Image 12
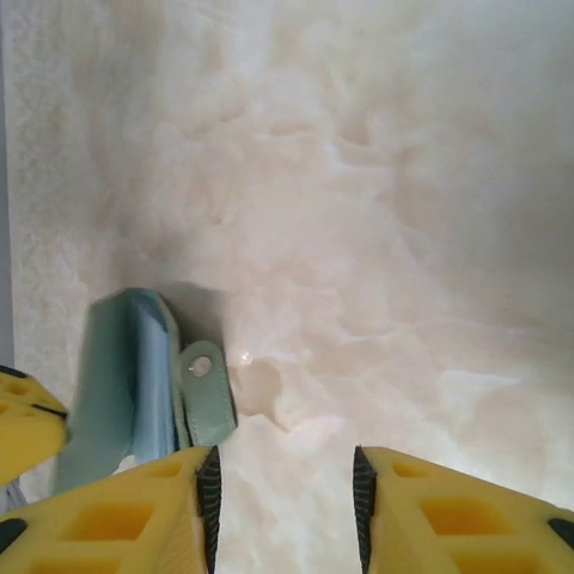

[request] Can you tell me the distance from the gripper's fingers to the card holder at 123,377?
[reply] about 15.8 centimeters
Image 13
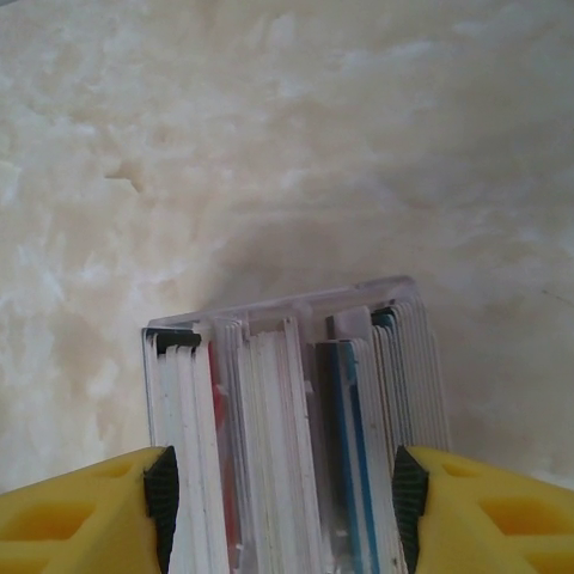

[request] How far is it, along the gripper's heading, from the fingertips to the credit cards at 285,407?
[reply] about 3.0 centimeters
